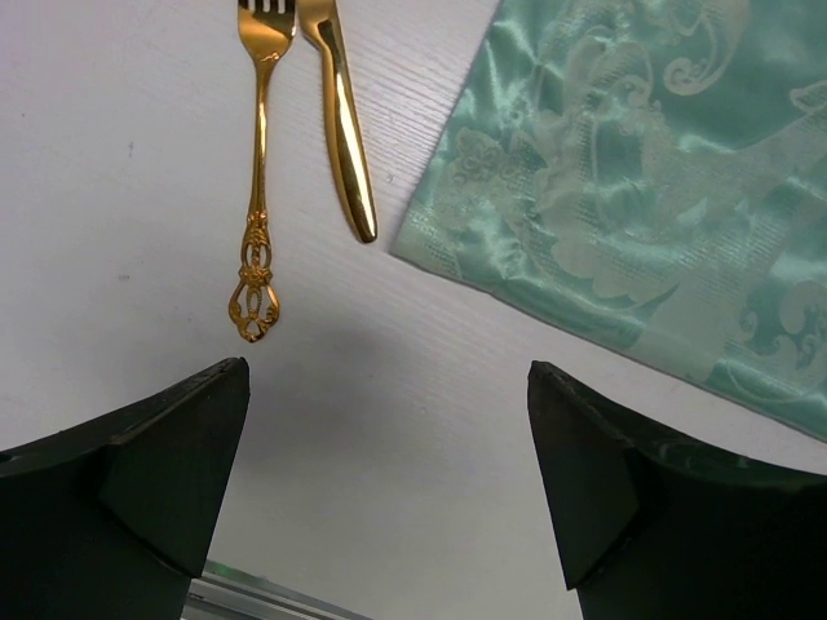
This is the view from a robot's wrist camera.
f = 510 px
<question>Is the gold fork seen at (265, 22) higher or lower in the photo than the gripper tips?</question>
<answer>Higher.</answer>
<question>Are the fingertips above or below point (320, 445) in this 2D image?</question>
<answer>Above.</answer>
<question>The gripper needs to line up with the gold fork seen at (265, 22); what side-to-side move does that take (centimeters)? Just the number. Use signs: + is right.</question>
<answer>-6.1</answer>
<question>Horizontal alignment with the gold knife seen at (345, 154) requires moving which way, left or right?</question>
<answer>left</answer>
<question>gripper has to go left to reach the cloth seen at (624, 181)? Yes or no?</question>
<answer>No.</answer>
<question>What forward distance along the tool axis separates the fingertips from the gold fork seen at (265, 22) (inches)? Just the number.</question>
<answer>6.8</answer>
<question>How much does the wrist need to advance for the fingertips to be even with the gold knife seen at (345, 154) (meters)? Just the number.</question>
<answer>0.136</answer>
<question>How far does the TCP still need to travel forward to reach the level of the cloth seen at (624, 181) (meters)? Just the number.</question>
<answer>0.134</answer>
